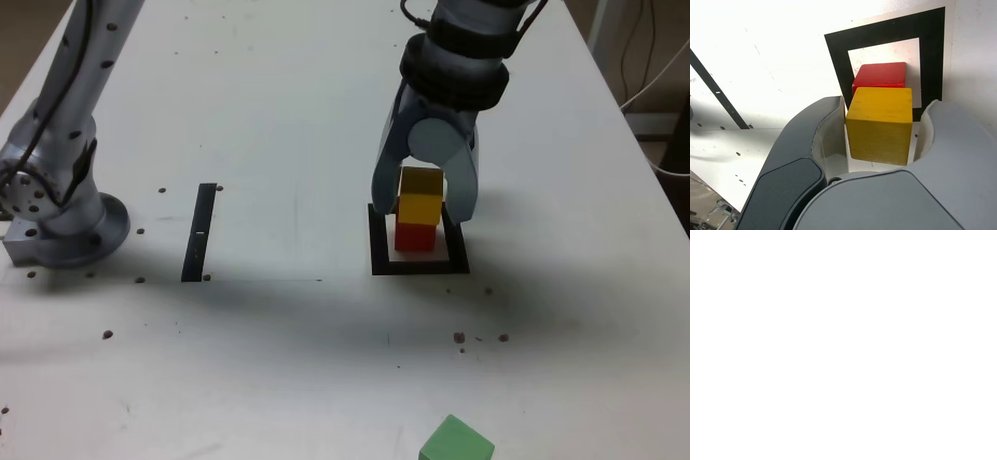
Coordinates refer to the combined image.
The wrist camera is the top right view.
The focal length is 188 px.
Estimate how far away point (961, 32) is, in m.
0.141
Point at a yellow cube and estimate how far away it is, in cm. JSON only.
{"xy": [879, 124], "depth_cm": 11.1}
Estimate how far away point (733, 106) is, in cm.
26.8
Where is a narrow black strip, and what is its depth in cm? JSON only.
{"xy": [714, 86], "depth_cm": 25.1}
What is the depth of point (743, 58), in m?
0.210
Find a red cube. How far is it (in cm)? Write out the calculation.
Pixel: (881, 74)
Edges: (854, 79), (905, 73)
Apparent size = √((905 − 854)² + (79 − 73)²) = 51 px
Physical size ≈ 4.1 cm
Depth = focal length × physical size / apparent size = 188 × 4.1 / 51 = 15.1 cm
